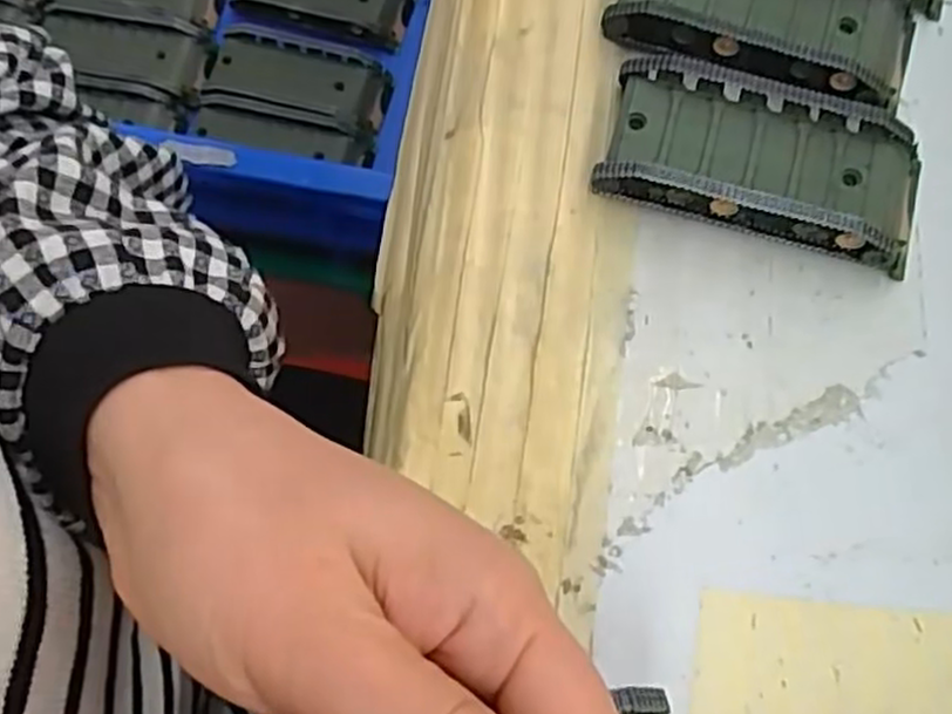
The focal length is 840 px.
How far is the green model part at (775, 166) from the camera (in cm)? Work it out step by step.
Edges: (616, 113), (915, 202)
Actual size ~ 9.5 cm
Size in the image = sqrt((915 - 616)**2 + (202 - 113)**2) = 312 px
Depth = focal length * actual size / size in the image = 840 * 9.5 / 312 = 25.6 cm
